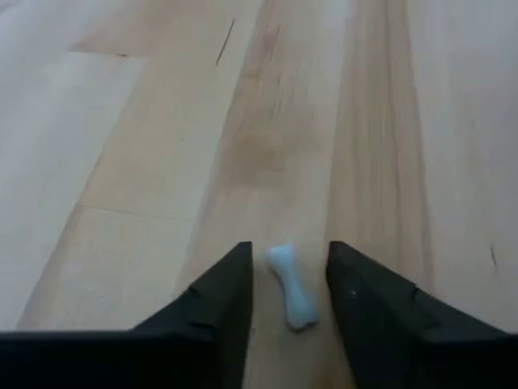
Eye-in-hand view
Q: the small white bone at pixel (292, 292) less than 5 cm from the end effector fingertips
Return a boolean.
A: True
